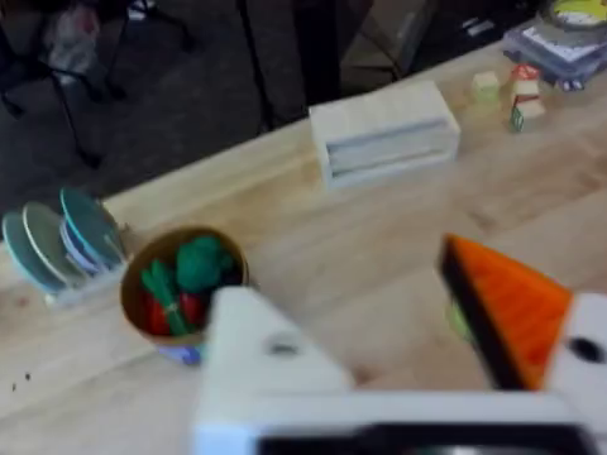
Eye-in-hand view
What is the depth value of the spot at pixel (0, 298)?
Its depth is about 0.612 meters.

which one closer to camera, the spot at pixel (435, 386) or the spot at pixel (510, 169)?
The nearer one is the spot at pixel (435, 386).

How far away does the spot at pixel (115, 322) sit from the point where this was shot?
It's roughly 0.570 meters from the lens.

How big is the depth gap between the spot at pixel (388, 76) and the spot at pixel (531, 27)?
It's 1.241 meters deeper.

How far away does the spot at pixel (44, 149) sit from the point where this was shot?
About 2.106 meters.

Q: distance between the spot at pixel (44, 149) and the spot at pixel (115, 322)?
Straight line: 1.887 meters.

